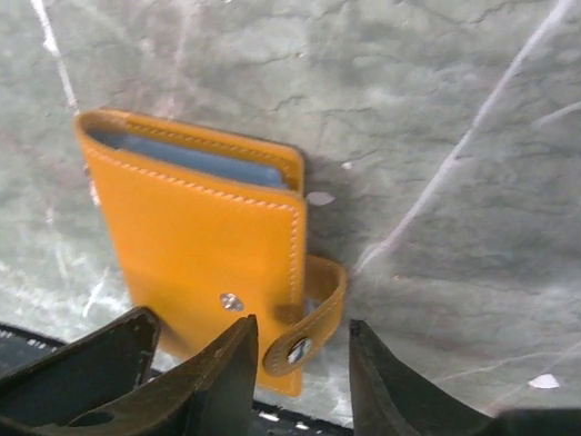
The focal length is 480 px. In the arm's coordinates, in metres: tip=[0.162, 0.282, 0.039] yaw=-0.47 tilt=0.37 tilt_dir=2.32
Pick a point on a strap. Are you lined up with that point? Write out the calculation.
Strap: at (294, 347)
Where the gripper would land: (300, 325)
Error right in the picture ≈ 0.000 m
Error up in the picture ≈ -0.006 m
Picture right, in the arm's axes = (cos(yaw), sin(yaw)) = (cos(-0.47), sin(-0.47)) = (0.892, -0.453)
Picture up, in the arm's axes = (-sin(yaw), cos(yaw)) = (0.453, 0.892)
Move = error right × picture right + error up × picture up = 0.000 × (0.892, -0.453) + (-0.006) × (0.453, 0.892) = (-0.003, -0.005) m
Target = tip + move = (0.162, 0.282) + (-0.003, -0.005) = (0.159, 0.277) m
Length of the move = √((-0.003)² + (-0.005)²) = 0.006 m
Lined up (within 0.02 m)? 0.006 < 0.02, so yes
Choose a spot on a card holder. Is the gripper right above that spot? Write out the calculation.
Card holder: at (200, 186)
Where the gripper would land: (300, 325)
Error right in the picture ≈ -0.033 m
Error up in the picture ≈ 0.038 m
Picture right, in the arm's axes = (cos(yaw), sin(yaw)) = (cos(-0.47), sin(-0.47)) = (0.892, -0.453)
Picture up, in the arm's axes = (-sin(yaw), cos(yaw)) = (0.453, 0.892)
Move = error right × picture right + error up × picture up = -0.033 × (0.892, -0.453) + 0.038 × (0.453, 0.892) = (-0.012, 0.049) m
Target = tip + move = (0.162, 0.282) + (-0.012, 0.049) = (0.150, 0.331) m
Length of the move = √((-0.012)² + 0.049²) = 0.050 m
Lined up (within 0.02 m)? 0.050 ≥ 0.02, so no
